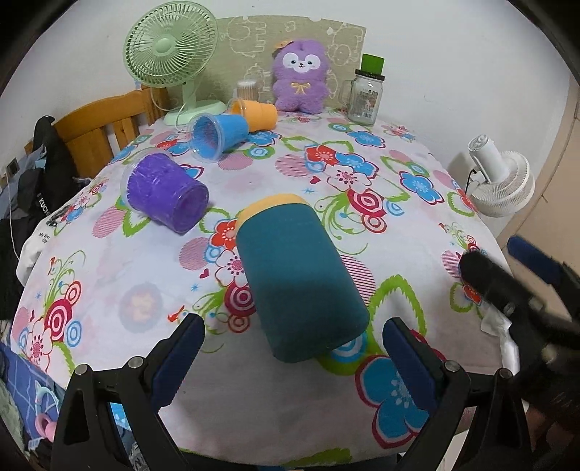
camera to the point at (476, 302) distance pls I'd estimate 0.178 metres.
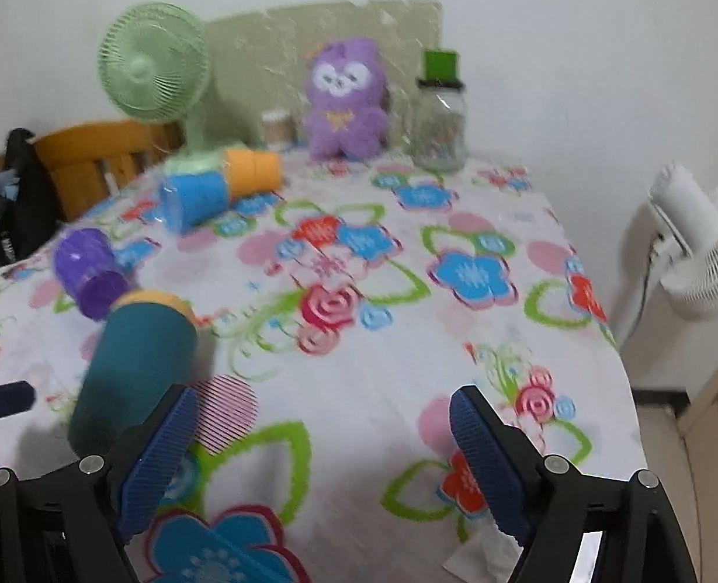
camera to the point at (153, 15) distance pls I'd estimate 0.361 metres.
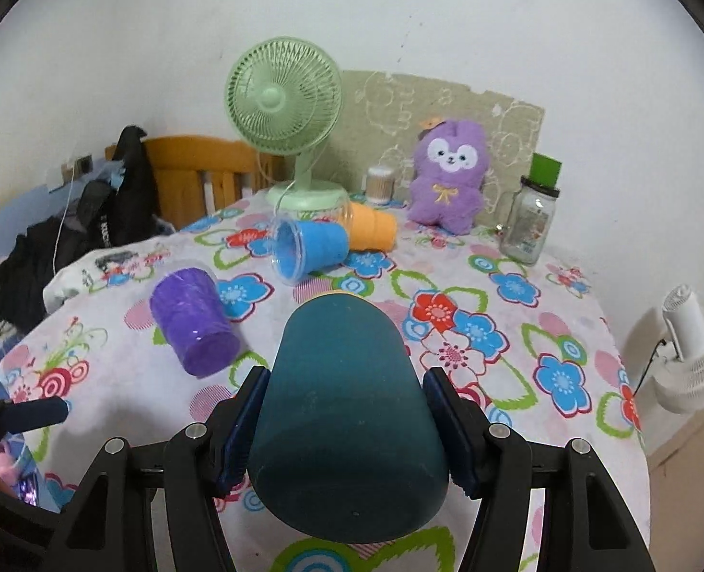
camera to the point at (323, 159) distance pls I'd estimate 0.647 metres.
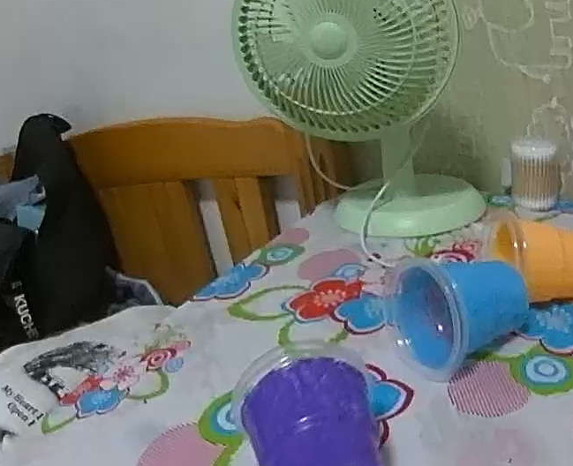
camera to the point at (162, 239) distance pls I'd estimate 1.014 metres.
